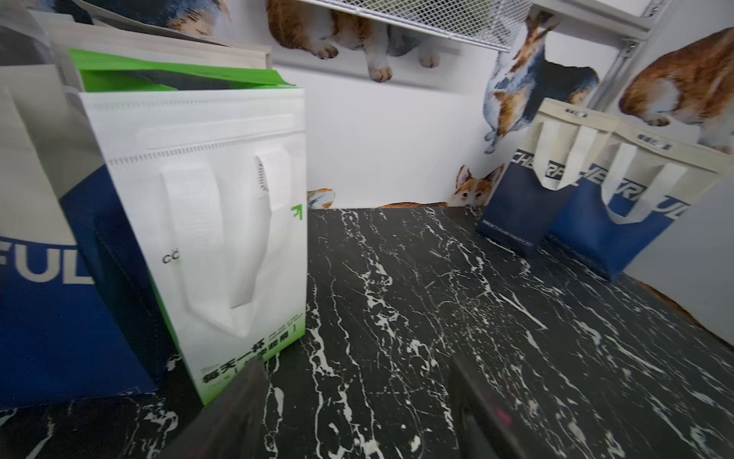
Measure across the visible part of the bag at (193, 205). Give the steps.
Real size: about 11.6 cm
Opposite edges: (133, 229), (304, 164)
Size in the image = sqrt((304 - 133)^2 + (229 - 164)^2) = 183 px
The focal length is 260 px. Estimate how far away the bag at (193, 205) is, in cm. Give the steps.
Depth = focal length * real size / size in the image = 260 * 11.6 / 183 = 16.5 cm
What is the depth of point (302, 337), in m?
0.328
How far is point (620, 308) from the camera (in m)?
0.481
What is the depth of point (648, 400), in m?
0.347
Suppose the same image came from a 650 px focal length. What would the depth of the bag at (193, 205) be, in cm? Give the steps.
Depth = focal length * real size / size in the image = 650 * 11.6 / 183 = 41.2 cm
